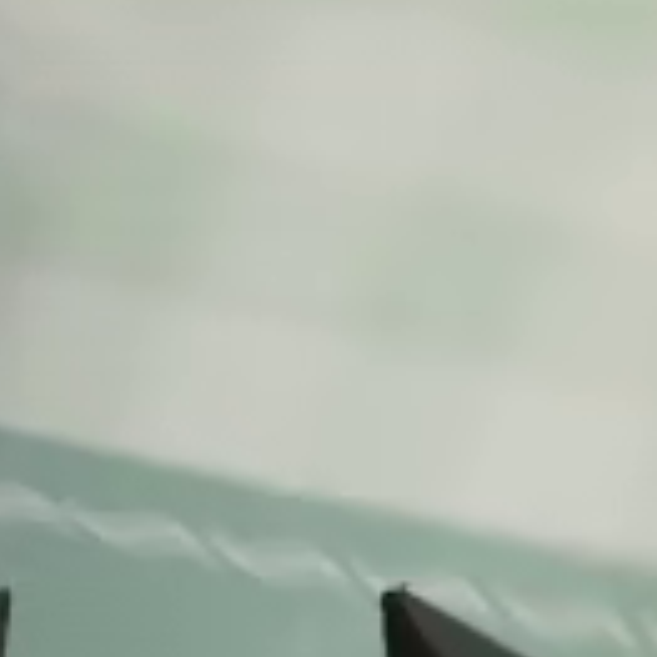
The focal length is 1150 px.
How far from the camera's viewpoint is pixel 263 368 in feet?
0.864

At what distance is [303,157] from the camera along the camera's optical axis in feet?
0.849

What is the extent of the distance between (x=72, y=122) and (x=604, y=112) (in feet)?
0.381

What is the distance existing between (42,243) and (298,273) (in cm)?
5.8

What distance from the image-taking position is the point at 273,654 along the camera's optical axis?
0.272 metres

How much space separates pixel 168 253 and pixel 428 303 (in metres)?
0.060

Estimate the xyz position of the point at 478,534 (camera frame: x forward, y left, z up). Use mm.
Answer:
(271, -35, -48)

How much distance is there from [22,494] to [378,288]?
3.78 inches

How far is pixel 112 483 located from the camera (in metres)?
0.265

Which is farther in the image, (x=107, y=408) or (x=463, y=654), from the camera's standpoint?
(x=107, y=408)

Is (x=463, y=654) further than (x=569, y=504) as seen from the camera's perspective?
No

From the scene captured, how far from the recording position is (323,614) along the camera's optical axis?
0.890 feet

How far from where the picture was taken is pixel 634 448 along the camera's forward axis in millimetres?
271

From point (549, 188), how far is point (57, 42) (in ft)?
0.370

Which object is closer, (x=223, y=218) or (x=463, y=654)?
(x=463, y=654)

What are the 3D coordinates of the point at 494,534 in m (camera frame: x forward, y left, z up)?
(0.271, -0.038, -0.048)

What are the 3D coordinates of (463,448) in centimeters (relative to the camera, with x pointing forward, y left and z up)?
(26.9, -3.1, -2.8)

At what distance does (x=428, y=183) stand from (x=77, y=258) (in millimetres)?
80

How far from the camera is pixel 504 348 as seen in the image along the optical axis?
0.874ft

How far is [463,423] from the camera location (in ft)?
0.879

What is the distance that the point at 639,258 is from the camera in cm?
26.6
